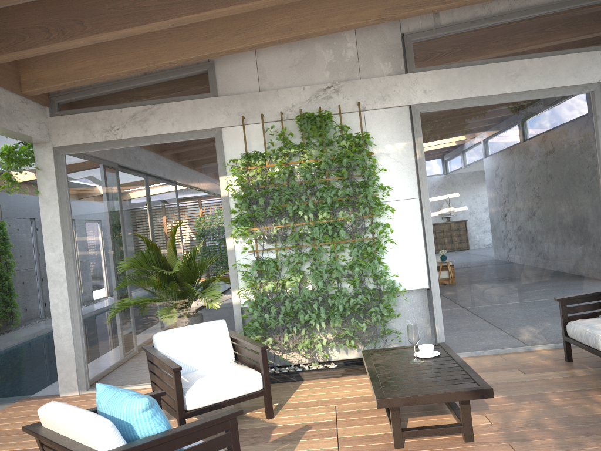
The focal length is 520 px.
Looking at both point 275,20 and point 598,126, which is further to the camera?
point 598,126

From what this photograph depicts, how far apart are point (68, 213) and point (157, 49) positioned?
6.59 feet

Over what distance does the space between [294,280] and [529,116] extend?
296cm

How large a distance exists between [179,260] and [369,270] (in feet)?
6.58

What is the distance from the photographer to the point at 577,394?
13.2ft

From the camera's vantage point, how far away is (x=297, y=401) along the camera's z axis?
15.0ft

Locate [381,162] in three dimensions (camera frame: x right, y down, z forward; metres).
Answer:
(0.85, -0.66, 5.43)

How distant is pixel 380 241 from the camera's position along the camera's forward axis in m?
5.30

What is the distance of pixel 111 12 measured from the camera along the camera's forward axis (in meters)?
4.12

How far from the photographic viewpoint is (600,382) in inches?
166

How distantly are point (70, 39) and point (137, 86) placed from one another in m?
1.43

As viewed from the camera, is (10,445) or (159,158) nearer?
(10,445)

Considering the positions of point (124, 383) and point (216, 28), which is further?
point (124, 383)

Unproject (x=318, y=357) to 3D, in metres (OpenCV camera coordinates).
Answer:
(0.18, 1.35, 5.31)

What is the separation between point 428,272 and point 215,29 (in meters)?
3.22

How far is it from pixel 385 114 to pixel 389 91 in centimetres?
24

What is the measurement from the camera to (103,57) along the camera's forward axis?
5.02m

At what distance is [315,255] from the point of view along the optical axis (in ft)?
17.1

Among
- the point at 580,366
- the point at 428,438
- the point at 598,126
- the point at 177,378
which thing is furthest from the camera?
the point at 598,126

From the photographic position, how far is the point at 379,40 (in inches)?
214

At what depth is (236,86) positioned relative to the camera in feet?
18.0

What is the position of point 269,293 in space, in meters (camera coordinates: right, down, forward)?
(-0.32, 0.69, 5.33)

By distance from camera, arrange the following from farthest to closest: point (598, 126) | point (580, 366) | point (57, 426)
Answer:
point (598, 126)
point (580, 366)
point (57, 426)
